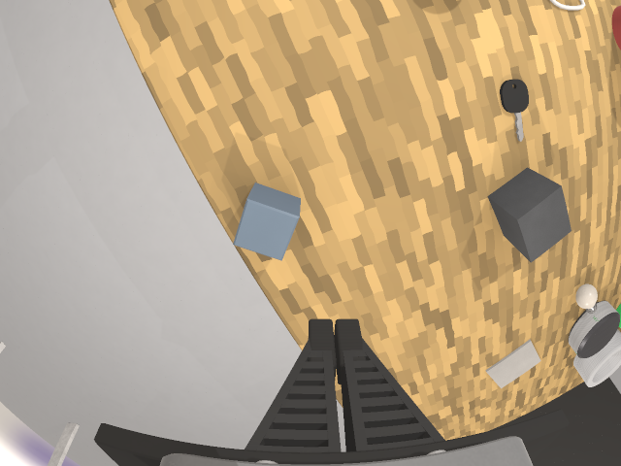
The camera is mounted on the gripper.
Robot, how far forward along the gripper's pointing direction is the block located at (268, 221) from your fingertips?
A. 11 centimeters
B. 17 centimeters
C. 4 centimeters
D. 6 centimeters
A
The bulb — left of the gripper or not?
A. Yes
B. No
B
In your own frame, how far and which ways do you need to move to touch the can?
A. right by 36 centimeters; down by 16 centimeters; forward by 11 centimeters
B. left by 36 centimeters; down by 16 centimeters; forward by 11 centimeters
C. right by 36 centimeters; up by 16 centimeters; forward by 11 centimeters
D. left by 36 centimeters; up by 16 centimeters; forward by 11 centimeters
A
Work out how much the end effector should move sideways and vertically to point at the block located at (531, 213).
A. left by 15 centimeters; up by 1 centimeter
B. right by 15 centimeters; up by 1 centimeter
B
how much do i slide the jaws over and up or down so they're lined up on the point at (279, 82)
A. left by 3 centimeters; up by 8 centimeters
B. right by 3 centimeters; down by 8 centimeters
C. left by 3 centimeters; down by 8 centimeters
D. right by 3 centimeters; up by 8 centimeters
A
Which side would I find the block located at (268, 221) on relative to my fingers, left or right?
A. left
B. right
A
